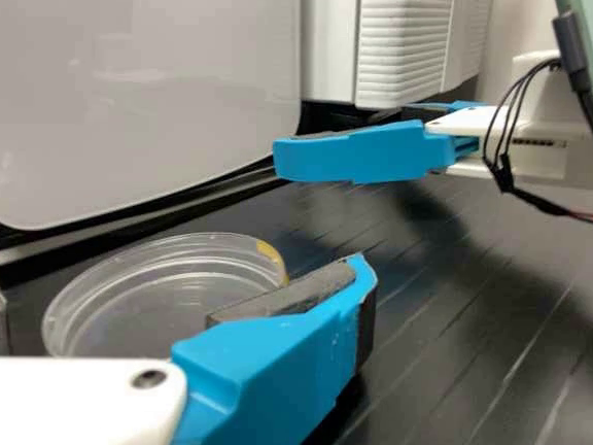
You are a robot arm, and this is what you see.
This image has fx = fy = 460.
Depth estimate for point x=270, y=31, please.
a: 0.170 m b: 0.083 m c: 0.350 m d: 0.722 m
c
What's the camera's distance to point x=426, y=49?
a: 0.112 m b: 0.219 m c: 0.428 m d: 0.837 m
c
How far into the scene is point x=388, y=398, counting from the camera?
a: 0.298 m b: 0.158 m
b
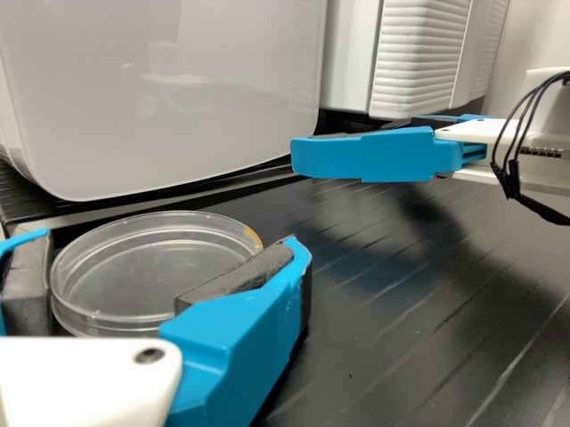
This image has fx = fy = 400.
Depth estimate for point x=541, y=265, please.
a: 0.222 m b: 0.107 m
a
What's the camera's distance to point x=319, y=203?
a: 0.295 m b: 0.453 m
a
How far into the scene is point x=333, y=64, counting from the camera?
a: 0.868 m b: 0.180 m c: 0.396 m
c
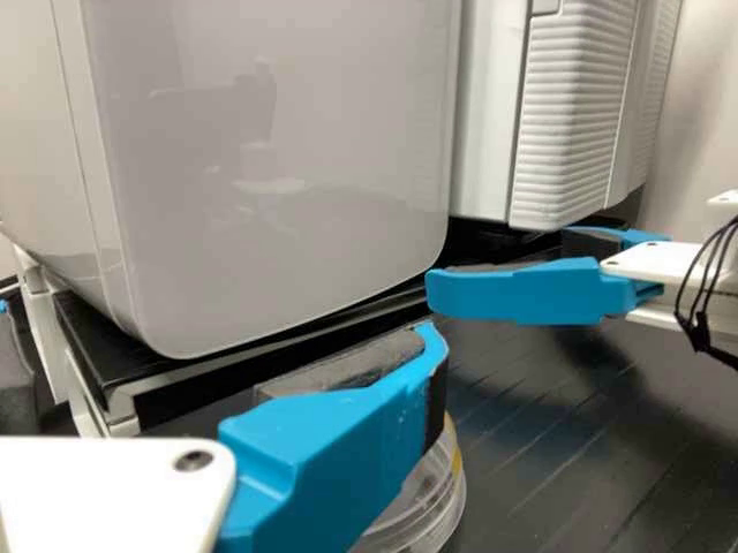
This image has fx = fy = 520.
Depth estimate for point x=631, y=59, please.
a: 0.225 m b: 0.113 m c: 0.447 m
c
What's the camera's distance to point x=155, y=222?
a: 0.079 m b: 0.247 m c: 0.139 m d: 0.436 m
b
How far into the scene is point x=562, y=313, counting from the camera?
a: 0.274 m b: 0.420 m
a
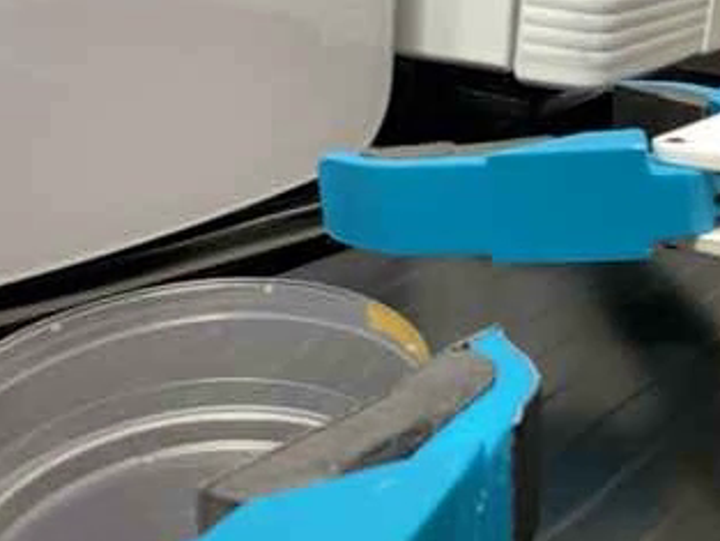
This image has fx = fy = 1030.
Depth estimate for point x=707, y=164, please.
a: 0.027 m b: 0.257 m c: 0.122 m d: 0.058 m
b
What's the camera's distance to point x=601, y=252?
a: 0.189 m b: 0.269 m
b
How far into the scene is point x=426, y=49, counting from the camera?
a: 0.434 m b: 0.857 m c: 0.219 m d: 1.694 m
a
